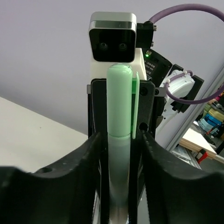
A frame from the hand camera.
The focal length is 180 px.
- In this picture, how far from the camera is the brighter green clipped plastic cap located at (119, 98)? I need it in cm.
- Approx. 10.3cm.
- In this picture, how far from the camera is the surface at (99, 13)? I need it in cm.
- Approx. 16.2cm.
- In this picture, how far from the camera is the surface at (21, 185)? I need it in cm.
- Approx. 4.1cm.
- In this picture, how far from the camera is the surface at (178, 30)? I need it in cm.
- Approx. 69.3cm.
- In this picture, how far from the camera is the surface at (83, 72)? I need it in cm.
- Approx. 79.0cm.
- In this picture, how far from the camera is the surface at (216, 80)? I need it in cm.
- Approx. 73.5cm.
